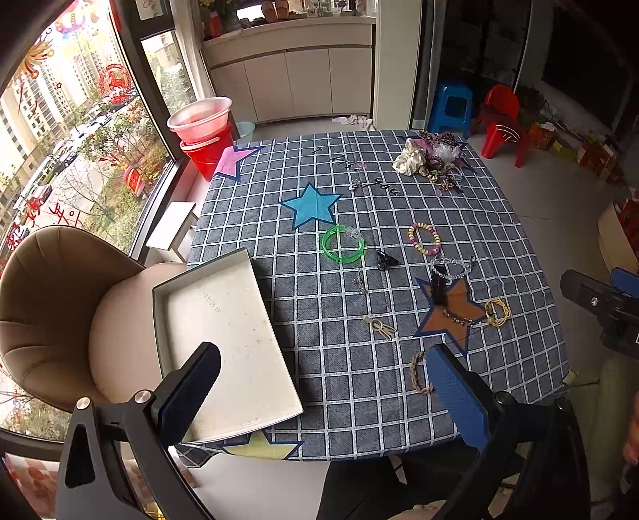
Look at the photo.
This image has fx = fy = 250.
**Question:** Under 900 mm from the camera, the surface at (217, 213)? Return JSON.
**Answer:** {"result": true}

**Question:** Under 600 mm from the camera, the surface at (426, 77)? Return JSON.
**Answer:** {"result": false}

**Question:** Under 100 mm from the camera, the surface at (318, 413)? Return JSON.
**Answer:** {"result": false}

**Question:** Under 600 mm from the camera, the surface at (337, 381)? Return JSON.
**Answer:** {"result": true}

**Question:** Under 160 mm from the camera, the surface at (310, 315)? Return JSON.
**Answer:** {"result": false}

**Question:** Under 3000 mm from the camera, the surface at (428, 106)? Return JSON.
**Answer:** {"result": true}

